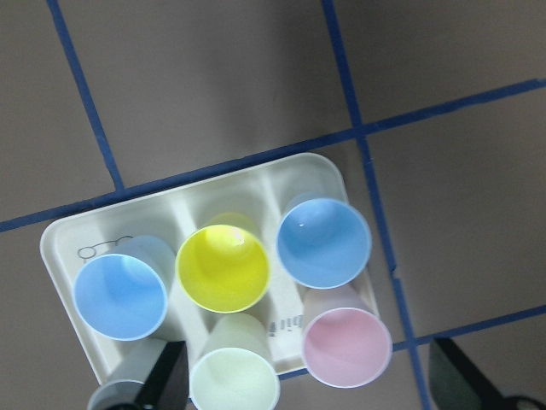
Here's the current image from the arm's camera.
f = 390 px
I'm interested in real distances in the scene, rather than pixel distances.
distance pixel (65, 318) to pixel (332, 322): 24.9 cm
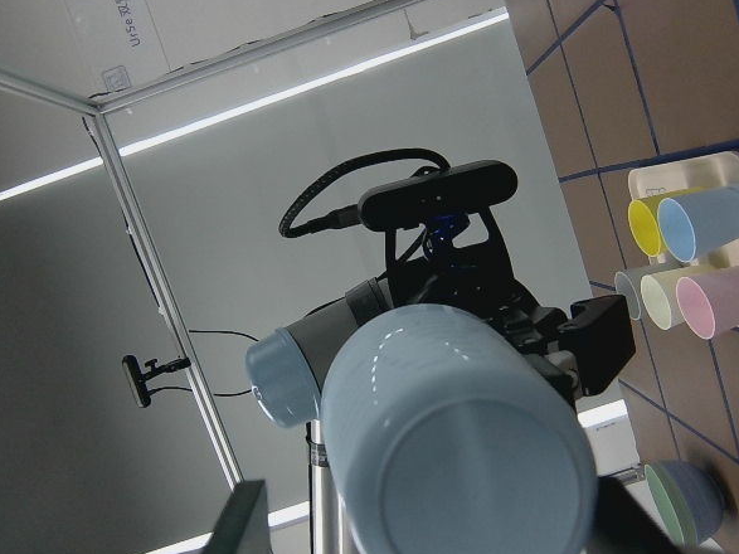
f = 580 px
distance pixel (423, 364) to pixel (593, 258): 119.5 cm
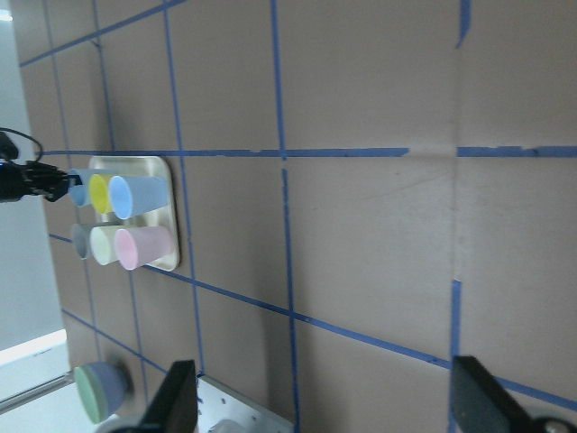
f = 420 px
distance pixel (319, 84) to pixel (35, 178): 58.0 cm
